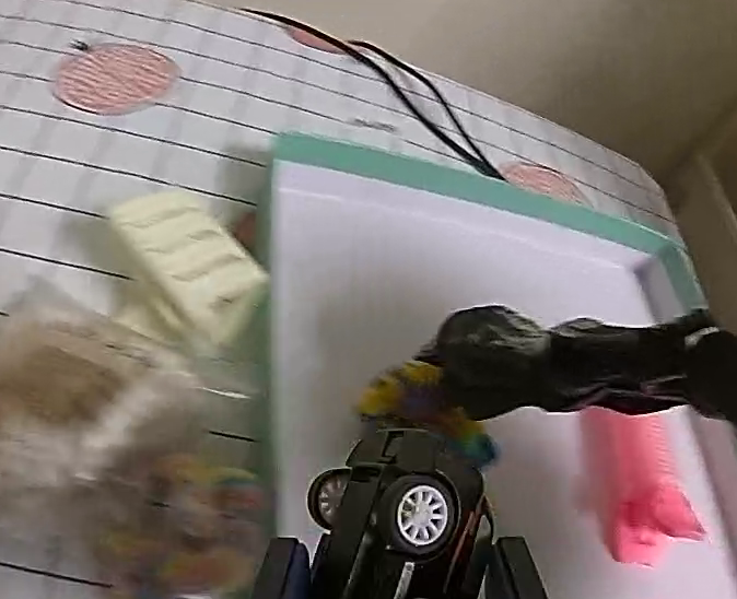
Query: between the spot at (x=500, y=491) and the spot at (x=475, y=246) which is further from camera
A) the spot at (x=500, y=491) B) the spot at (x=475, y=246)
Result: B
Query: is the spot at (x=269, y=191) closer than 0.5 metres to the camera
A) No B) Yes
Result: B
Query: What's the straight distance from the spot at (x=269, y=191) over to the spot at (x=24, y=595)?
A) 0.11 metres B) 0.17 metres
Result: B
